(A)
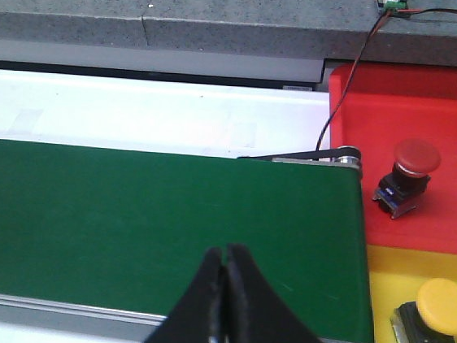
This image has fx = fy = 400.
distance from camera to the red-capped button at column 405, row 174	0.348m
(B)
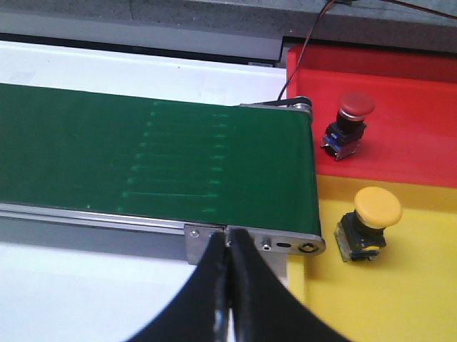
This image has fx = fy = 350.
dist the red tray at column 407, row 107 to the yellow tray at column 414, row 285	0.263m
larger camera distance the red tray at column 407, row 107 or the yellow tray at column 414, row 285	The red tray
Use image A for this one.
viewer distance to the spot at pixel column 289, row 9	0.470m
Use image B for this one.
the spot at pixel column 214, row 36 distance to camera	0.524m
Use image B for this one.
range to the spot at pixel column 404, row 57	0.503m
